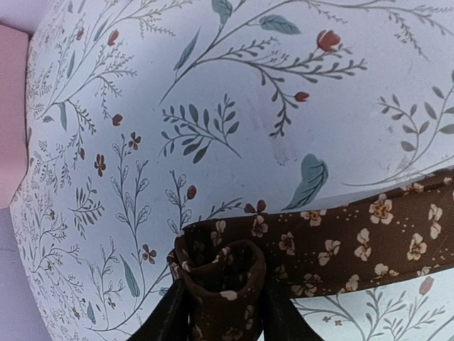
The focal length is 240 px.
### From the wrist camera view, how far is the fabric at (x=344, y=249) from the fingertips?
Around 5.2 cm.

